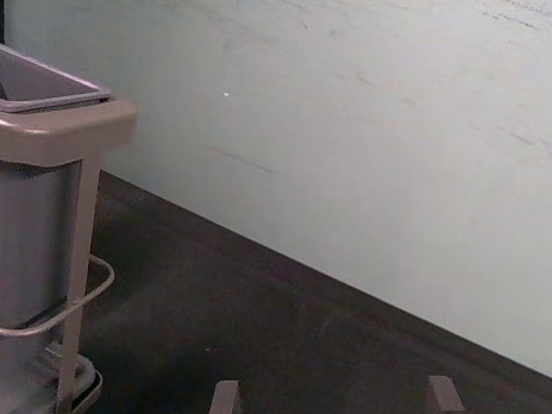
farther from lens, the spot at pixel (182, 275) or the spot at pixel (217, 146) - the spot at pixel (217, 146)
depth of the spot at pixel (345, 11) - 62.5 cm
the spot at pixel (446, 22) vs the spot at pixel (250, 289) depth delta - 21.2 cm
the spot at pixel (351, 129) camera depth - 67.1 cm
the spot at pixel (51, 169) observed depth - 16.5 cm
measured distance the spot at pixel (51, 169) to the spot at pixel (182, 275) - 21.0 cm
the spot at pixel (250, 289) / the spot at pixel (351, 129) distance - 37.0 cm
